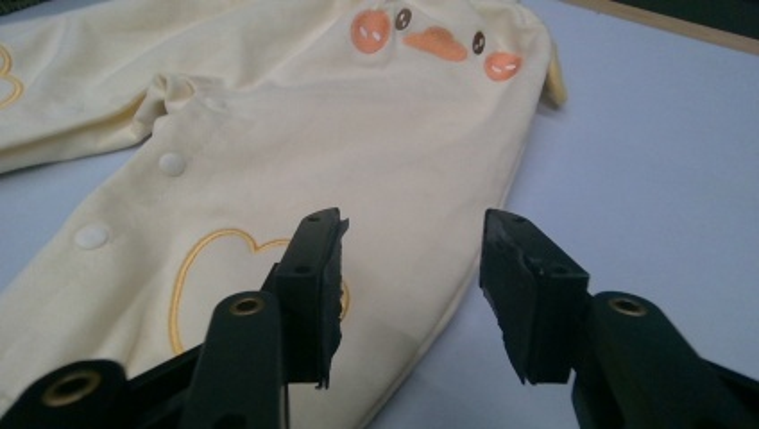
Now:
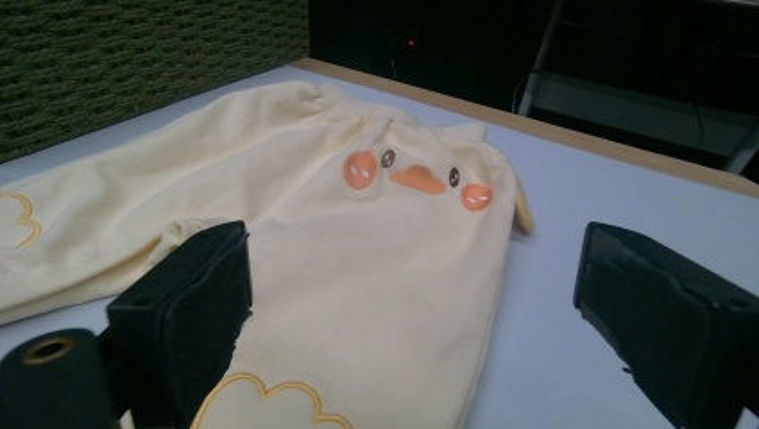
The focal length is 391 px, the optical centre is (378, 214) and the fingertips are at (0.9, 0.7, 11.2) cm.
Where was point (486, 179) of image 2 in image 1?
[515, 46]
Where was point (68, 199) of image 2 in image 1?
[51, 55]
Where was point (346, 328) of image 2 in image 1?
[346, 190]
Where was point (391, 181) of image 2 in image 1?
[405, 45]
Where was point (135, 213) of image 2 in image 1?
[121, 71]
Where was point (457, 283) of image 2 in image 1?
[472, 153]
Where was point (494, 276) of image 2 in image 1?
[515, 144]
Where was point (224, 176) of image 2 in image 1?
[219, 34]
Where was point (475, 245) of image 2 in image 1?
[495, 115]
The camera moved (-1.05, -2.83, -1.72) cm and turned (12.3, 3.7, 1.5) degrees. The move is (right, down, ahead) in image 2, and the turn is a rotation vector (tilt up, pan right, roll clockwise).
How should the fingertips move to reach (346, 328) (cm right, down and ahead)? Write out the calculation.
In image 1: (346, 190)
Lens distortion: small
Without the rotation = (346, 190) rotated by (-12.3, -3.7, -1.5) degrees = (320, 276)
Parallax in y = 276 - 328 = -52 px
Pixels from centre = 276 - 214 = 62 px
Depth = (focal length × move down - pixels from centre × move ahead) / parallax = (391 × (-2.83) - 62 × (-1.72)) / (-52) = (-1106.53 - (-106.64)) / (-52) = -999.89 / (-52) = 19.2 cm
Right of the camera = (x - centre x) × depth / focal length = (346 - 378) × 19.2 / 391 = -1.6 cm
Down from the camera = (y - centre y) × depth / focal length = (328 - 214) × 19.2 / 391 = 5.6 cm
From the fingertips = (right, down, depth) - fingertips = (-1.6, 5.6, 19.2) - (0.9, 0.7, 11.2) = (-2.5, 4.9, 8.0) cm
Is that point where the fingertips would close? no
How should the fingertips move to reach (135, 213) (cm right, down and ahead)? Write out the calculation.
In image 1: (121, 71)
Lens distortion: small
Without the rotation = (121, 71) rotated by (-12.3, -3.7, -1.5) degrees = (95, 163)
Parallax in y = 163 - 213 = -50 px
Pixels from centre = 163 - 214 = -51 px
Depth = (focal length × move down - pixels from centre × move ahead) / parallax = (391 × (-2.83) - (-51) × (-1.72)) / (-50) = (-1106.53 - 87.72) / (-50) = -1194.25 / (-50) = 23.9 cm
Right of the camera ≈ -15.0 cm
Down from the camera ≈ 0.0 cm
From the fingertips = (right, down, depth) - fingertips = (-15.0, 0.0, 23.9) - (0.9, 0.7, 11.2) = (-15.9, -0.7, 12.7) cm
Is that point where the fingertips would close? no
